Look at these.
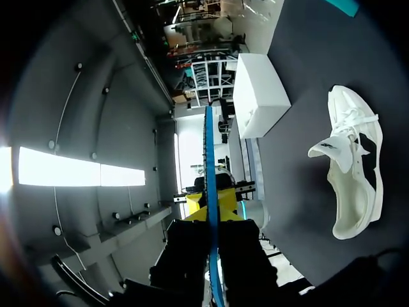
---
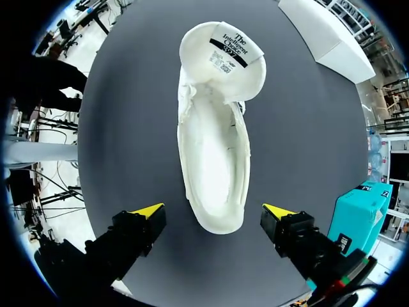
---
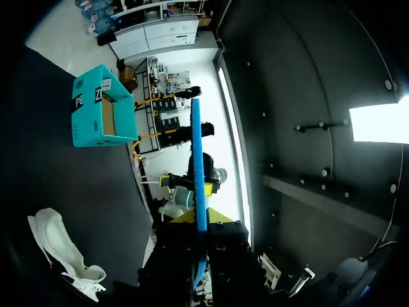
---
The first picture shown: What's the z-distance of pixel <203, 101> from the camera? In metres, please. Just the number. 4.91
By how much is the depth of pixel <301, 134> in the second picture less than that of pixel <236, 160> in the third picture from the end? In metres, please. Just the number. 1.71
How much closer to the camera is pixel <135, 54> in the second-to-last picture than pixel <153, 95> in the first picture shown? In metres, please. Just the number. 3.60
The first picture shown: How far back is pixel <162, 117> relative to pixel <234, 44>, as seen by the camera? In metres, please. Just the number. 2.55
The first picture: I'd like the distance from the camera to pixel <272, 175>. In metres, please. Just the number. 0.68
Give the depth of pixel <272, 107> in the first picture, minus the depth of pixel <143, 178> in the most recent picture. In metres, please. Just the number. -2.72
